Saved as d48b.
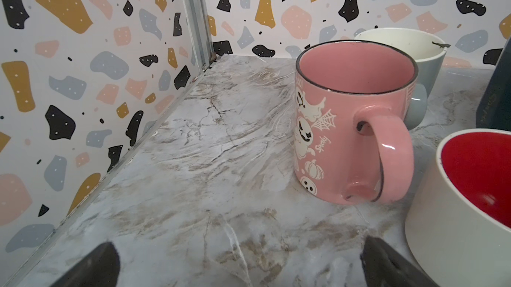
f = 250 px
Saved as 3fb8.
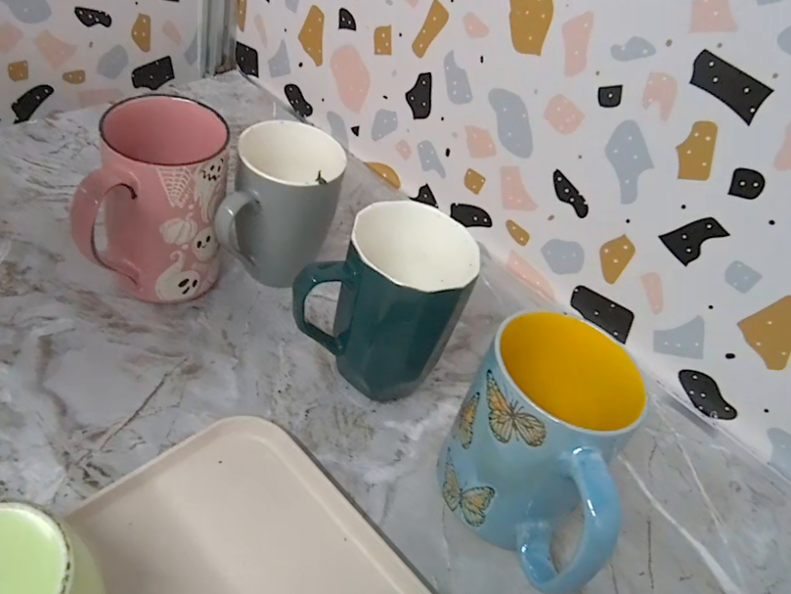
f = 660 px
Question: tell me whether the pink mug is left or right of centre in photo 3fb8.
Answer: left

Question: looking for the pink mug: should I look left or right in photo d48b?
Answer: right

